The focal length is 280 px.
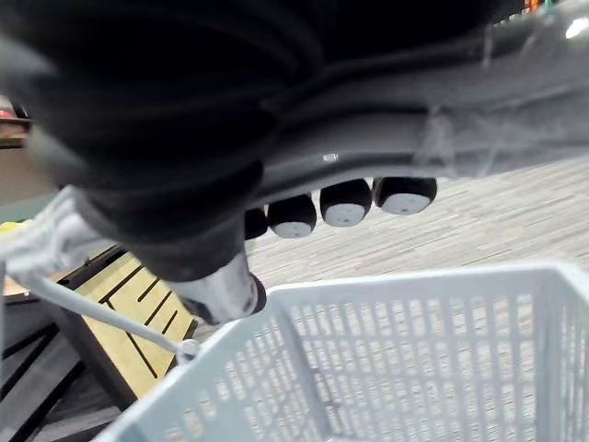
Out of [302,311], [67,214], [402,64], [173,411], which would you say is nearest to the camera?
[402,64]

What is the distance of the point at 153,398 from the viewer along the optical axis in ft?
0.668

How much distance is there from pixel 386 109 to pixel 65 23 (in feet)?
0.191

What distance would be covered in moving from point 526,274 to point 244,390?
253 millimetres

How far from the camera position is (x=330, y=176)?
0.077m

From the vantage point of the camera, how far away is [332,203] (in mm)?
109

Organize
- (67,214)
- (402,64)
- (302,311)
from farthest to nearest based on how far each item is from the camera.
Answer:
(302,311), (67,214), (402,64)

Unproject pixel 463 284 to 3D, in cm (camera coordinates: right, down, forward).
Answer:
(14.3, 4.2, 22.7)

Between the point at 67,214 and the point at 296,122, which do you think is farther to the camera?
the point at 67,214

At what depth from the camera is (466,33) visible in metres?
0.055

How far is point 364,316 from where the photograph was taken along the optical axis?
309 mm

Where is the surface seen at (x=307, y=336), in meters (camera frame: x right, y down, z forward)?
(0.022, 0.110, 0.295)

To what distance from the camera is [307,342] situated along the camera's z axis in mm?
296

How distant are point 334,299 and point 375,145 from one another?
0.908 ft

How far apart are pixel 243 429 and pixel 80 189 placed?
0.876ft

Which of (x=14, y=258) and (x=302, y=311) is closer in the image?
(x=14, y=258)

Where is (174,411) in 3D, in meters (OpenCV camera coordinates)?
(-0.085, 0.135, 0.210)

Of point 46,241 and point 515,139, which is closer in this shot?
point 515,139

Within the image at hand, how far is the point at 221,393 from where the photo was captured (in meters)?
0.241

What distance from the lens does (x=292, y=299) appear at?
286 millimetres

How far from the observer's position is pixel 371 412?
289mm

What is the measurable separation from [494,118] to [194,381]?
0.822ft

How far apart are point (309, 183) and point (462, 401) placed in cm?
28.4
